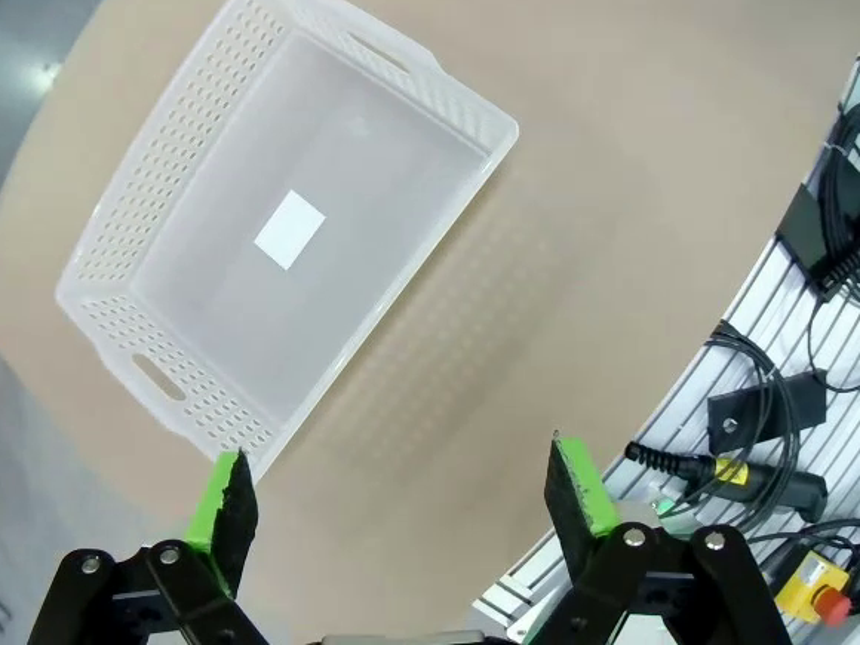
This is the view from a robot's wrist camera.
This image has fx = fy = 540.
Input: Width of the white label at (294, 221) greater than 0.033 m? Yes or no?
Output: yes
